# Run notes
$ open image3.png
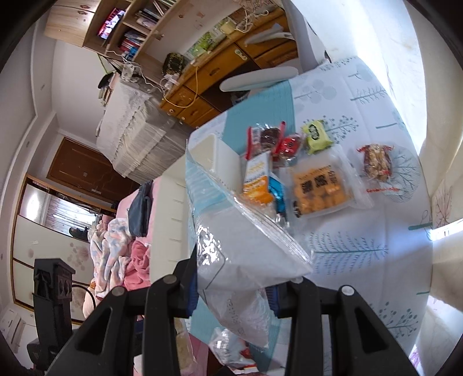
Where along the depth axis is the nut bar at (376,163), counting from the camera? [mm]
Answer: 178 millimetres
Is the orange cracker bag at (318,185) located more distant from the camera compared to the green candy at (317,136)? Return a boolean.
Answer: False
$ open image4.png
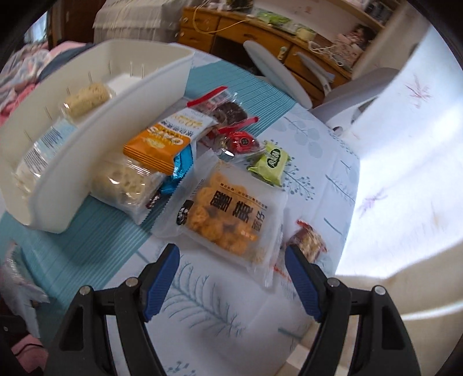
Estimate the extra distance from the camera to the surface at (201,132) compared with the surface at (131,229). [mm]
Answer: 32 millimetres
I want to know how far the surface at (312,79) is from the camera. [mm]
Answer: 717 millimetres
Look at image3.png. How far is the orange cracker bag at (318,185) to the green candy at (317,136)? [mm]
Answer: 109 millimetres
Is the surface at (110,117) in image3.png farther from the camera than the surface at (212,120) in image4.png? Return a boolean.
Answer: True
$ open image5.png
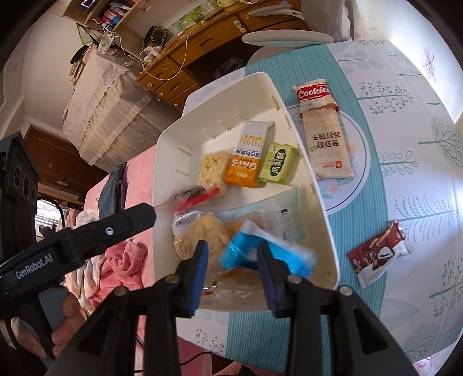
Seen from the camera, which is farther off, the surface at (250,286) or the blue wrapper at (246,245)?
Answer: The surface at (250,286)
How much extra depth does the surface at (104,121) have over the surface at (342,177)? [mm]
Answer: 953 millimetres
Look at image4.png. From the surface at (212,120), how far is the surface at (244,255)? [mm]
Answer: 166 millimetres
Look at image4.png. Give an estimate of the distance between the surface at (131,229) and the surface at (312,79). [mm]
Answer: 1029 millimetres
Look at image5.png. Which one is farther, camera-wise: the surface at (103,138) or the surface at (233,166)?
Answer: The surface at (103,138)
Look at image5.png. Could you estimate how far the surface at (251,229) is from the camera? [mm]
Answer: 151 millimetres
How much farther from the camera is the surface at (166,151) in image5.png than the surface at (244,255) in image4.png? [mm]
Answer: 181 millimetres
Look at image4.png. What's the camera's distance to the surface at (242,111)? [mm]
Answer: 244 millimetres
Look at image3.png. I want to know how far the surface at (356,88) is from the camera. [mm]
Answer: 242 millimetres
